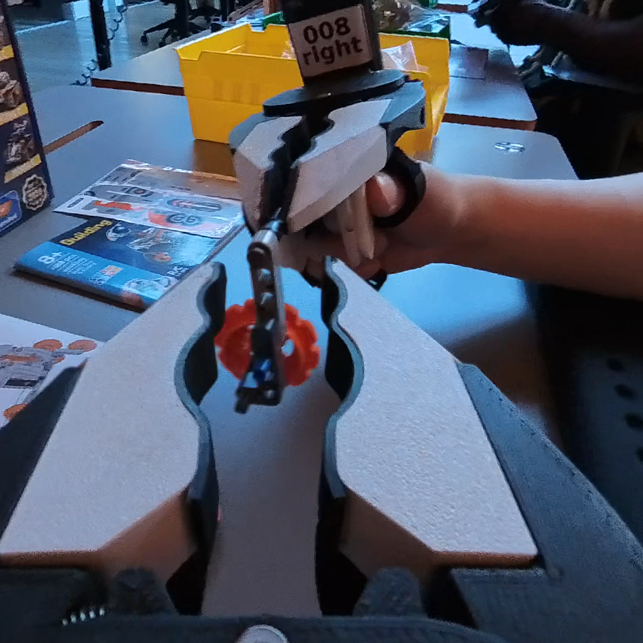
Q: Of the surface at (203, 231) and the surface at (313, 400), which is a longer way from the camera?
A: the surface at (203, 231)
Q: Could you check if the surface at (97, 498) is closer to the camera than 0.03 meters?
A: no
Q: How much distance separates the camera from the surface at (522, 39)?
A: 0.971 meters
